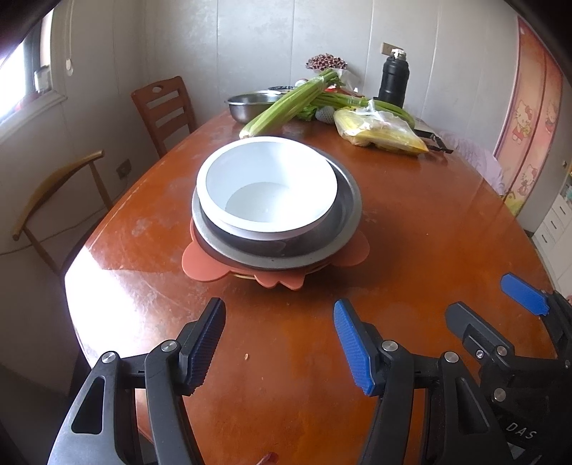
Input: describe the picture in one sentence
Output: Black gripper fingers with blue parts reach over a glossy reddish-brown table holding nested bowls, green vegetables and a black bottle, with chairs off to the left.
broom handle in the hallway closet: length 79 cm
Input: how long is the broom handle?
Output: The broom handle is 79 cm long.
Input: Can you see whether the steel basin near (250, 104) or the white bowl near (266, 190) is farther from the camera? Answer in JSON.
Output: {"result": "steel basin"}
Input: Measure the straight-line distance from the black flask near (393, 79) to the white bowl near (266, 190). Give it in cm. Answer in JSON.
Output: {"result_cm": 74.6}
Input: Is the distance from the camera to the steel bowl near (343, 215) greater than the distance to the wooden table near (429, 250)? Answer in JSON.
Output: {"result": false}
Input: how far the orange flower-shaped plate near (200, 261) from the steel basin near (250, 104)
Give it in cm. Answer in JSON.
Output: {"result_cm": 43.1}
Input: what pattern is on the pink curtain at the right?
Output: floral
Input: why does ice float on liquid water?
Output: Ice is less dense than liquid water, so it floats.
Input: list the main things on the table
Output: nested bowls, leafy stalks, bagged yellow food, black bottle
